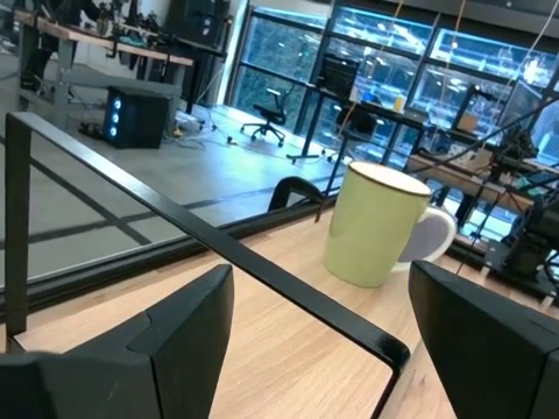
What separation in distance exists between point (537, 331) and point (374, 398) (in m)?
0.212

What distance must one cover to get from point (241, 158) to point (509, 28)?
2.746m

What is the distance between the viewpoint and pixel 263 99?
15.389 feet

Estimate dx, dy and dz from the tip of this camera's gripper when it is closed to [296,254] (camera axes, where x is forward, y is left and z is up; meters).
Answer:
(0.370, -0.009, -0.037)

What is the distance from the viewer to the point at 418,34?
3.716m

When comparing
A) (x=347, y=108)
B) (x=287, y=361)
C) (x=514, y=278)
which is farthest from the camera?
(x=347, y=108)

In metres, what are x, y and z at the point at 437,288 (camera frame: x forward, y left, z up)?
(0.088, -0.037, -0.019)

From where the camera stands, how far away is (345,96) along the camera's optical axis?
355.5 centimetres

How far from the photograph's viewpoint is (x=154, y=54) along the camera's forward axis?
9.913 ft

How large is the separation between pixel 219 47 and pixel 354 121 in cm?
146.3

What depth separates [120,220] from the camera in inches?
83.66

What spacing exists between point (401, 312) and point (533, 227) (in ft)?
1.359

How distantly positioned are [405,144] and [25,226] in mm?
3720

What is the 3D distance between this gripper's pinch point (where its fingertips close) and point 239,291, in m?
0.229

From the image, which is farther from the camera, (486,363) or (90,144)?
(90,144)

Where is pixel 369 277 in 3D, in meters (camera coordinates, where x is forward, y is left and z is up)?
(0.404, -0.097, -0.073)

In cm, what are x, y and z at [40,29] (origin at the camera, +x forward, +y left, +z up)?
(261.9, 165.2, 124.2)

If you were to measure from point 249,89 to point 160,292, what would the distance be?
4745 millimetres

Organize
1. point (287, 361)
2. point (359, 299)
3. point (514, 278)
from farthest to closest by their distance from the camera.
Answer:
point (514, 278), point (359, 299), point (287, 361)

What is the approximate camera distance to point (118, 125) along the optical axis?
3051 mm

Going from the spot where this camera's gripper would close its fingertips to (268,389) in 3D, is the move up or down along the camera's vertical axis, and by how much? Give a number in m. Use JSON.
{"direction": "down", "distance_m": 0.092}

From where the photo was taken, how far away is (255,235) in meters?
0.521

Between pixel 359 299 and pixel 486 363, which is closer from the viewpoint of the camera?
pixel 486 363

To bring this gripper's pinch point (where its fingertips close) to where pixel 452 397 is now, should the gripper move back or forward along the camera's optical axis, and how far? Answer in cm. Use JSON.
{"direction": "back", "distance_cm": 2.5}

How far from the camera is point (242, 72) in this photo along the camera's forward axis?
478.0 centimetres

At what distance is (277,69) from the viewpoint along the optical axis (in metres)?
4.552
